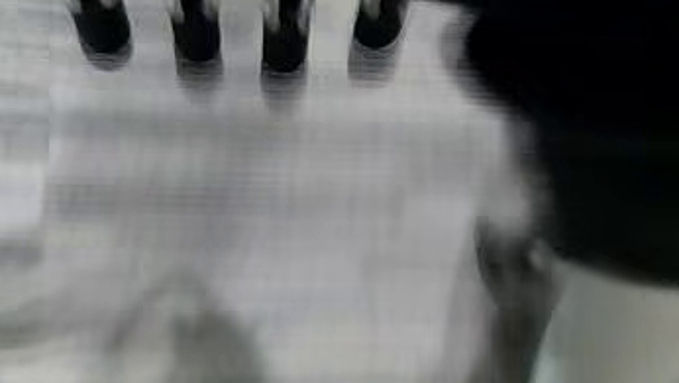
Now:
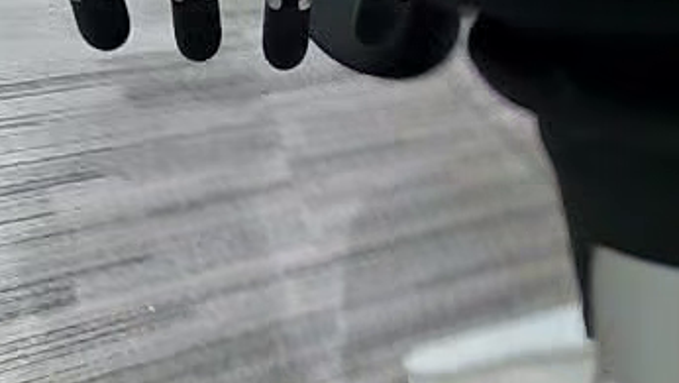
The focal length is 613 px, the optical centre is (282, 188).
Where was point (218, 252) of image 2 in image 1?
hidden
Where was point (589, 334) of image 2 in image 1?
moved
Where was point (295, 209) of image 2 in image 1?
out of view
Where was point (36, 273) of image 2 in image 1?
out of view
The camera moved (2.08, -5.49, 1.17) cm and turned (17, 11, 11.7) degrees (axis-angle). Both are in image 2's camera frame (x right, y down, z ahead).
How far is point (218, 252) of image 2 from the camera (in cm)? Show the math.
Same point in image 1: hidden, so can't triangulate
Depth ≈ 62.7 cm
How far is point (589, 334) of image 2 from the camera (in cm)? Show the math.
Same point in image 1: it moved, so can't triangulate
Depth ≈ 10.3 cm
